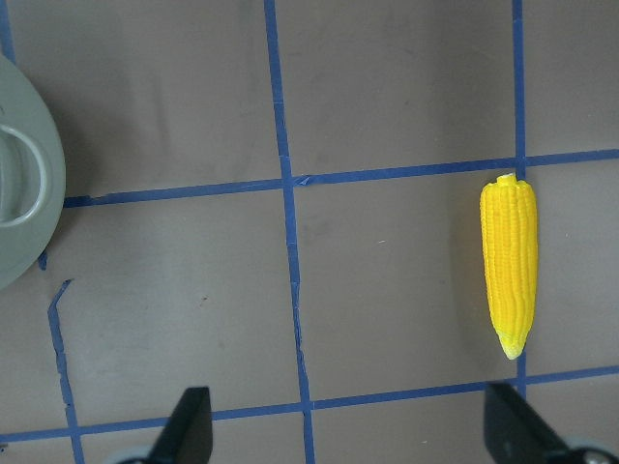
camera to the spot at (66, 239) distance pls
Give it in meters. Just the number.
0.434
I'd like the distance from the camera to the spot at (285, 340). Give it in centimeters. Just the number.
46.4
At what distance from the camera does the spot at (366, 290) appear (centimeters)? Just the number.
46.1
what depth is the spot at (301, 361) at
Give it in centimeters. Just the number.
46.9
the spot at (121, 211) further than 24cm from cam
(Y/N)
Y
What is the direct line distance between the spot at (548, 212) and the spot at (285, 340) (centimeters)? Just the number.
30.1
